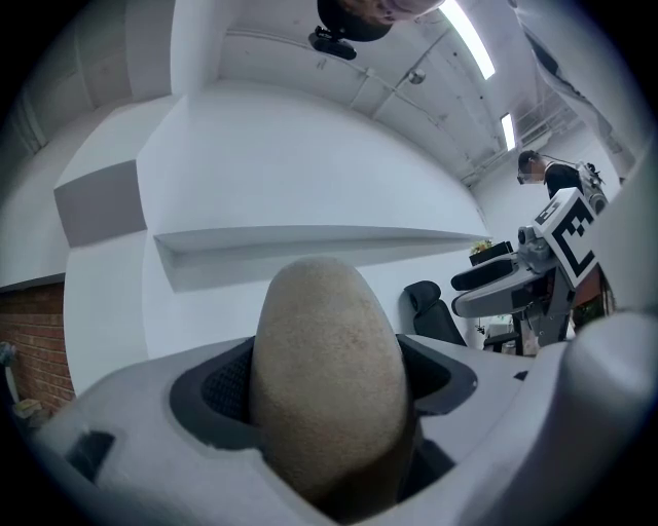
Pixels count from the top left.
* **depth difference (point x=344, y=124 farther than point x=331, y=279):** 96.8 cm
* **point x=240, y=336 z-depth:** 47.7 cm
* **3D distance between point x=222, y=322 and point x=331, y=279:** 57.3 cm
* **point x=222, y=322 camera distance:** 46.7 cm
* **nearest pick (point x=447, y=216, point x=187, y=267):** Point x=187, y=267
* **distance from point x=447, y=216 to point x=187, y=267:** 198.5 cm
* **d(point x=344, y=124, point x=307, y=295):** 154.0 cm
